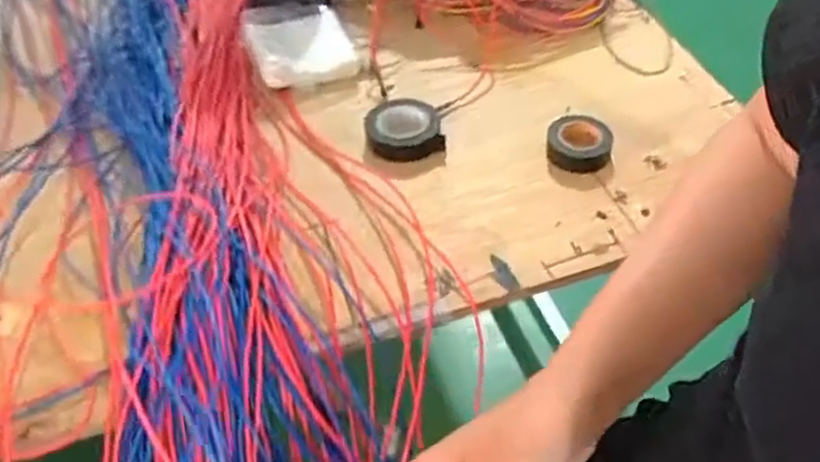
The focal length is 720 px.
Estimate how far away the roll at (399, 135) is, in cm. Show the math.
Endpoints: (364, 134), (444, 134)
Physical size ≈ 6.7 cm
Size in the image = 444 - 364 = 80 px
Depth = focal length · physical size / size in the image = 720 · 6.7 / 80 = 60.3 cm
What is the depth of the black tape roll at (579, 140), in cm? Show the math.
Endpoints: (545, 144), (613, 144)
Physical size ≈ 5.6 cm
Size in the image = 613 - 545 = 68 px
Depth = focal length · physical size / size in the image = 720 · 5.6 / 68 = 59.3 cm
